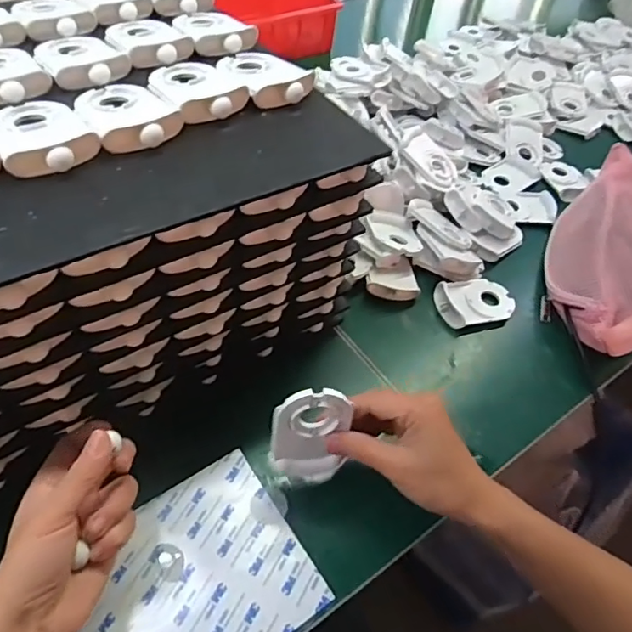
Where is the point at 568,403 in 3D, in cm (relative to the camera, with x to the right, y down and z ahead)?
(24.0, 8.3, 51.4)

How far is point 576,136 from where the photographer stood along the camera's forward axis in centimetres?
85.6

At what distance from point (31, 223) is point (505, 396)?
435 mm

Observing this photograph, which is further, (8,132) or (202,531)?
(202,531)

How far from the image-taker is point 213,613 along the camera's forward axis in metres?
0.376

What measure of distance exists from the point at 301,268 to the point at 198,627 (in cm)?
28.1

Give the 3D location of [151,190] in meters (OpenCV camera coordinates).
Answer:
(-0.105, -0.080, 0.331)

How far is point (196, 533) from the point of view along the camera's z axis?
16.17 inches

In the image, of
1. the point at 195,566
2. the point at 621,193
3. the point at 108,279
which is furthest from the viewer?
the point at 621,193

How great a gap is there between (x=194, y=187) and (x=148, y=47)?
0.166 m

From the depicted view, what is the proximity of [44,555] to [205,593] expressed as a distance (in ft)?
0.403

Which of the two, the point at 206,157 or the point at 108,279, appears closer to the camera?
the point at 108,279

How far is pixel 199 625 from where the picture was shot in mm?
370

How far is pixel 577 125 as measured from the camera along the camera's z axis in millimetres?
867

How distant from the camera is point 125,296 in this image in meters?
0.333

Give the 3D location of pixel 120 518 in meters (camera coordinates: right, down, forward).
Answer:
(-0.128, 0.131, 0.346)

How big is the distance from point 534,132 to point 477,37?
349 mm

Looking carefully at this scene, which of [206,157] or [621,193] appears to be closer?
[206,157]

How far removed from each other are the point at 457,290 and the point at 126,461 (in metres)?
0.390

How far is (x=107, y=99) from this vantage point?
1.241 ft

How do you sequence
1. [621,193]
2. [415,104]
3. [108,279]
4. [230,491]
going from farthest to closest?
[415,104]
[621,193]
[230,491]
[108,279]

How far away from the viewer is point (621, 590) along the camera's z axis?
36.7cm

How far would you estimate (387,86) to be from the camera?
0.807 m
